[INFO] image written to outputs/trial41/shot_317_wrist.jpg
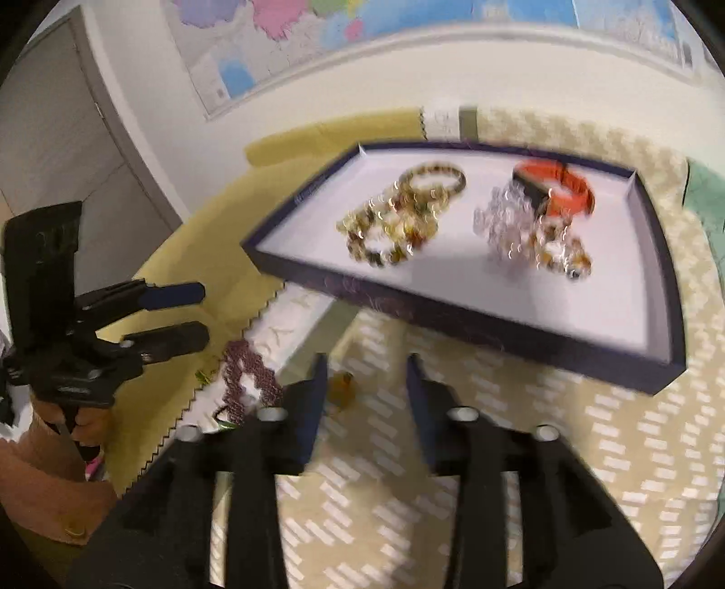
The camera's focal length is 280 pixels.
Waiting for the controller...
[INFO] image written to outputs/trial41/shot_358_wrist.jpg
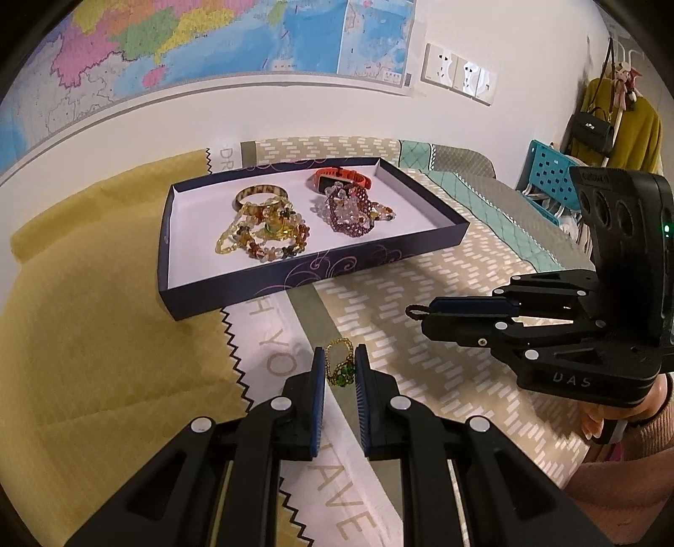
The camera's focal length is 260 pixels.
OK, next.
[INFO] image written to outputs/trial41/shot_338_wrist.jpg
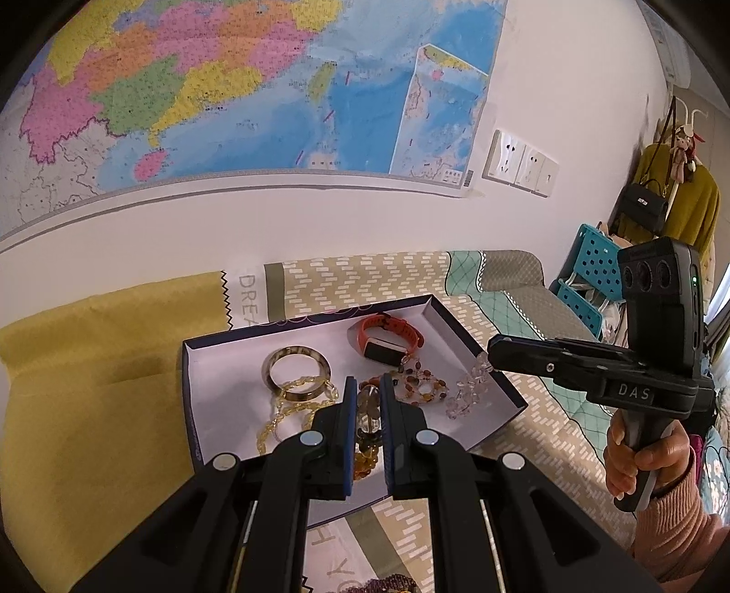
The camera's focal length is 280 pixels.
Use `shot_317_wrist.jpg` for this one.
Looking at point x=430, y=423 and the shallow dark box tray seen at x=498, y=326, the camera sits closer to point x=430, y=423.
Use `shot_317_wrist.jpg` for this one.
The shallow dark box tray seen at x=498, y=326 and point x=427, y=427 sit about 5.7 cm from each other.
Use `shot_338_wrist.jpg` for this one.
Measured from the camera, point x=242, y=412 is 21.6 cm away.
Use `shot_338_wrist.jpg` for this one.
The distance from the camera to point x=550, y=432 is 25.3 cm.
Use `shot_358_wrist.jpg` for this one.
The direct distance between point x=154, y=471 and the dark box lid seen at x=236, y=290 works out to 14.0 cm.
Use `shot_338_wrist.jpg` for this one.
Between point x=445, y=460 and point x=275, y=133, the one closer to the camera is point x=445, y=460.
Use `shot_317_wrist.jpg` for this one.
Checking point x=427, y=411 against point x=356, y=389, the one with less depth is point x=427, y=411.
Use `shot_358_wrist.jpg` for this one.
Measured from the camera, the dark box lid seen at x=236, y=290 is 17.2 cm away.
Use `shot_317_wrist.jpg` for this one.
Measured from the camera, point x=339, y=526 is 9.1 cm away.
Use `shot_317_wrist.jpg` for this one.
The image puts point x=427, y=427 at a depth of 7.7 cm.
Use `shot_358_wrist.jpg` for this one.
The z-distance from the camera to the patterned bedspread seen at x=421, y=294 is 21.1 cm.
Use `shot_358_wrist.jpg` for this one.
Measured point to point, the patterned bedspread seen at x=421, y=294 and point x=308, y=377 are 14.5 cm apart.
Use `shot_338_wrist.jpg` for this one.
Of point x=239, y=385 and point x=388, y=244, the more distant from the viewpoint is point x=388, y=244.
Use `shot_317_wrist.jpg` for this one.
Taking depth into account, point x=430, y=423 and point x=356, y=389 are 6.7 cm apart.
